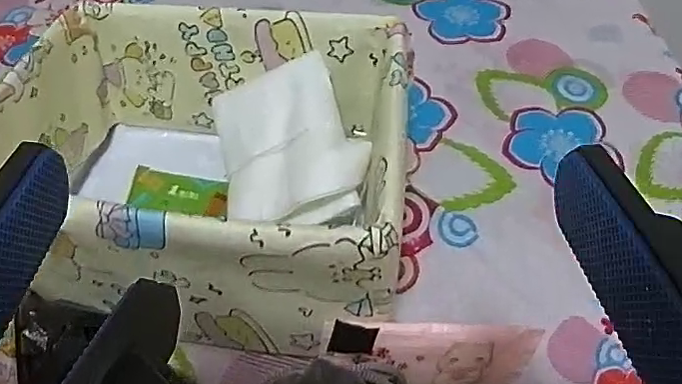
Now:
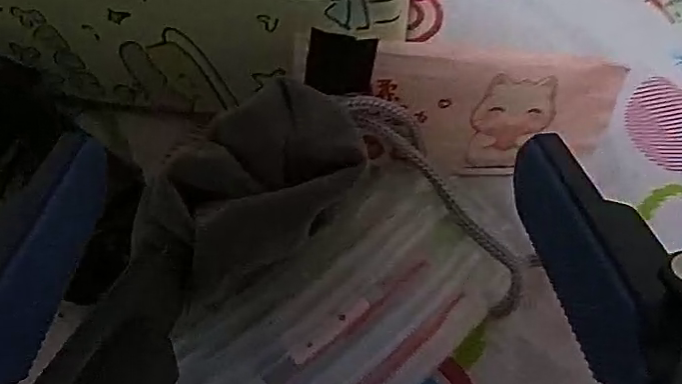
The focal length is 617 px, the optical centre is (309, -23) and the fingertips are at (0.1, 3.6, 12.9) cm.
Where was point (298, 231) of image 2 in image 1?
out of view
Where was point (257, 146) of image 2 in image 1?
out of view
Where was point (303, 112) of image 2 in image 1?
[335, 383]
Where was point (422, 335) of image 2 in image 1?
out of view
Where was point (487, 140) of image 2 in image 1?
[447, 375]
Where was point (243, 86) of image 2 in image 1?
[282, 340]
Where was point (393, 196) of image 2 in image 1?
out of view
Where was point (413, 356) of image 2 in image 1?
out of view
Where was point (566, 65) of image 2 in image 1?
[503, 333]
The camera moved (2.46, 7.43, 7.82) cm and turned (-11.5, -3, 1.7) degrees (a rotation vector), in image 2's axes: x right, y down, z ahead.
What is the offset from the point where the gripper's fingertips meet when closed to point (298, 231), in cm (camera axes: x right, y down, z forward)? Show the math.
Same point in image 1: out of view, so can't triangulate
Depth by eye ≈ 12.5 cm
Right of the camera ≈ -0.2 cm
Down from the camera ≈ 5.5 cm
Offset = (right, down, depth) − fingertips = (-0.2, 5.5, 12.5) − (0.1, 3.6, 12.9) = (-0.3, 1.9, -0.4) cm
Between the fingers? maybe
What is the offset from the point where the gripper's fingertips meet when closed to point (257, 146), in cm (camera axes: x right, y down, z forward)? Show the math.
Same point in image 1: out of view, so can't triangulate
Depth by eye ≈ 12.8 cm
Right of the camera = (x − centre x) × depth ÷ focal length = (257 − 309) × 12.8 ÷ 617 = -1.1 cm
Down from the camera = (y − centre y) × depth ÷ focal length = (146 − (-23)) × 12.8 ÷ 617 = 3.5 cm
Offset = (right, down, depth) − fingertips = (-1.1, 3.5, 12.8) − (0.1, 3.6, 12.9) = (-1.2, -0.1, -0.1) cm
Between the fingers? yes
